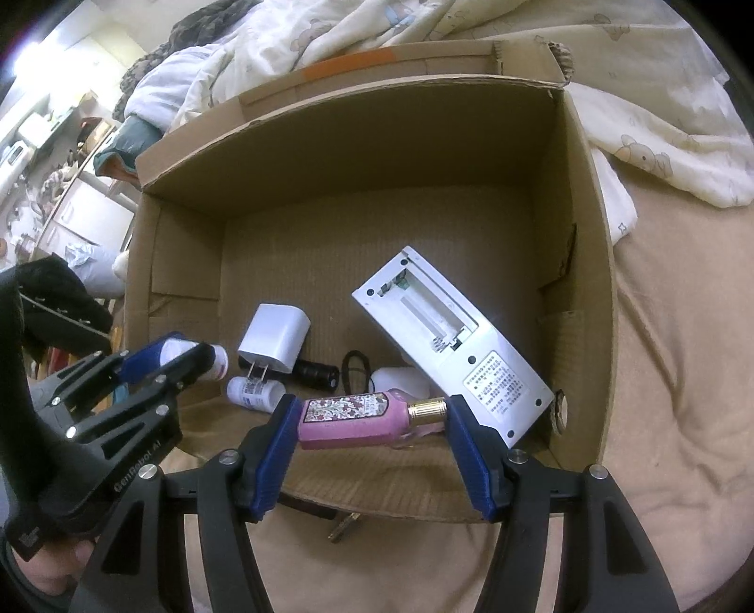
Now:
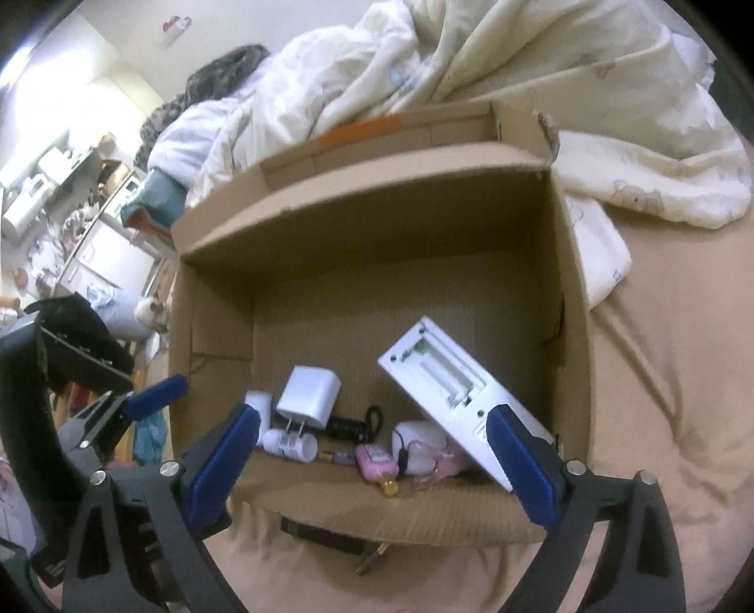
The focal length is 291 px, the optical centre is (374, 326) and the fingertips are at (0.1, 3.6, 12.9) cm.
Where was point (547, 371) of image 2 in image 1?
[547, 319]
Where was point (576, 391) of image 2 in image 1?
[589, 338]
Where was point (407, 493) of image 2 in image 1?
[384, 452]
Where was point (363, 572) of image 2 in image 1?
[336, 539]
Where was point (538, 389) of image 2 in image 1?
[535, 338]
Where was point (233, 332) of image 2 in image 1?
[199, 269]
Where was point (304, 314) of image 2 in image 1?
[276, 249]
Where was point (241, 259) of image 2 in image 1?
[209, 186]
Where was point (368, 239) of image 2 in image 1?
[349, 161]
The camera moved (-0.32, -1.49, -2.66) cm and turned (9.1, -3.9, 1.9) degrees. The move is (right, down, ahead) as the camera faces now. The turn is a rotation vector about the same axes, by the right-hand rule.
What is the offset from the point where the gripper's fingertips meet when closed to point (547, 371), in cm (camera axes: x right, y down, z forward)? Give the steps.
Same point in image 1: (547, 319)
Lens distortion: too large to triangulate
Depth by eye ≈ 17.2 cm
Right of the camera ≈ 11.8 cm
Down from the camera ≈ 3.1 cm
From the fingertips = (right, down, depth) − fingertips = (11.8, 3.1, 17.2) − (0.1, 3.6, 12.9) = (11.7, -0.5, 4.3) cm
If I closed now, would that point be between the fingertips? no
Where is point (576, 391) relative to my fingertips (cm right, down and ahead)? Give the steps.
Same point in image 1: (589, 338)
Lens distortion: large, but it has little effect on this depth
With the camera's turn undone = (589, 338) rotated by (-9.1, 3.9, -1.9) degrees = (627, 379)
Parallax in x = 627 − 576 = 51 px
Pixels from centre = 627 − 374 = 253 px
Depth = (focal length × move right − pixels from centre × move ahead) ÷ parallax = (291 × (-0.32) − 253 × (-2.66)) ÷ 51 = (-93.12 − (-672.98)) ÷ 51 = 579.86 ÷ 51 = 11.4 cm
Right of the camera ≈ 9.8 cm
Down from the camera ≈ 3.1 cm
From the fingertips = (right, down, depth) − fingertips = (9.8, 3.1, 11.4) − (0.1, 3.6, 12.9) = (9.7, -0.5, -1.5) cm
If I closed now, would that point be between the fingertips? no
